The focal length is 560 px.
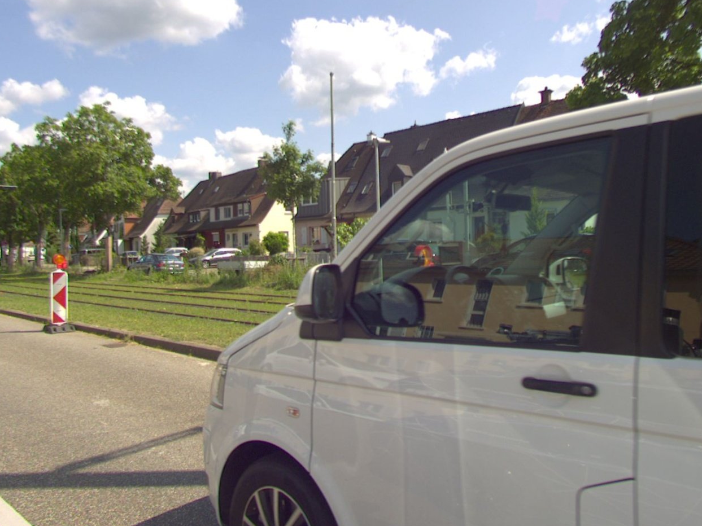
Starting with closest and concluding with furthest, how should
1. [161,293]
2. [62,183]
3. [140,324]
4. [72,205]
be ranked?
[140,324], [161,293], [72,205], [62,183]

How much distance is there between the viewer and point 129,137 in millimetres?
38080

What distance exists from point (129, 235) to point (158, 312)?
6674 cm

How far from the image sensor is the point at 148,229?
234ft

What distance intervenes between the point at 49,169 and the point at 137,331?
128 feet

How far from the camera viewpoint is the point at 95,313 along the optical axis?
49.2ft

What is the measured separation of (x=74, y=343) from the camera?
393 inches

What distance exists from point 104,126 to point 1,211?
30.3m

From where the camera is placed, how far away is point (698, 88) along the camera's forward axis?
4.52 feet

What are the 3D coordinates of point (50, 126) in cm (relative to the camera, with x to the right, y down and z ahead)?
(-1895, -838, 3564)

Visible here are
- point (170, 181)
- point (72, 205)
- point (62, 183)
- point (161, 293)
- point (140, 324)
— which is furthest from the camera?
point (62, 183)

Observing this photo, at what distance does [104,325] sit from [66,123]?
2830 cm

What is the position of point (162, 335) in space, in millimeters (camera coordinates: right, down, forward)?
(-3169, 1184, 9582)

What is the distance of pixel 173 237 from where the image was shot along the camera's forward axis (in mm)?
62238

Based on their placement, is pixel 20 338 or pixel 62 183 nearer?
pixel 20 338

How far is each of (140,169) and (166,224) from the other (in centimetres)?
2975

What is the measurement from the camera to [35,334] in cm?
1123

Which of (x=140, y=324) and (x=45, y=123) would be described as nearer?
(x=140, y=324)

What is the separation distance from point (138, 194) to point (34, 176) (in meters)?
14.6

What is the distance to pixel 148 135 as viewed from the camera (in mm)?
38045

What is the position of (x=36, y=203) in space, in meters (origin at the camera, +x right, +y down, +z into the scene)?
(-29.33, -5.44, 53.05)

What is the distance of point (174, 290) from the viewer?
2462cm

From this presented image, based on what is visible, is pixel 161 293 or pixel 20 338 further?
pixel 161 293
